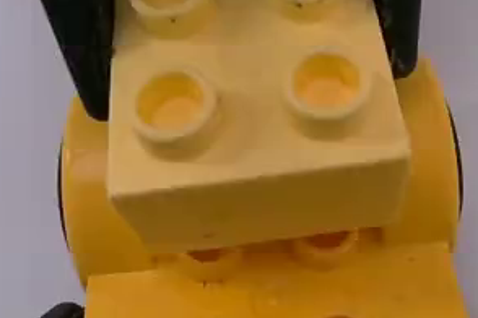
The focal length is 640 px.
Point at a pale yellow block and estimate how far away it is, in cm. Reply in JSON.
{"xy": [230, 90], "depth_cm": 7.4}
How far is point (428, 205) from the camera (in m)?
0.091
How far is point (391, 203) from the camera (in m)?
0.076
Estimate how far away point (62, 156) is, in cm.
9.2
